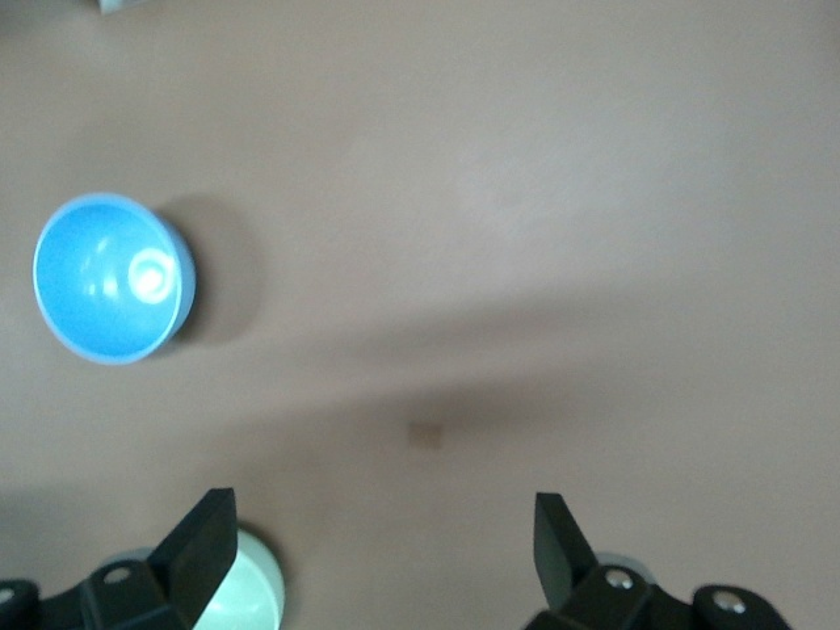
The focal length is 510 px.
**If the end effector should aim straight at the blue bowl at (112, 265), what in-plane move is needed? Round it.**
26 cm left and 7 cm up

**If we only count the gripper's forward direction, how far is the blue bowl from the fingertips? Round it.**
29 cm

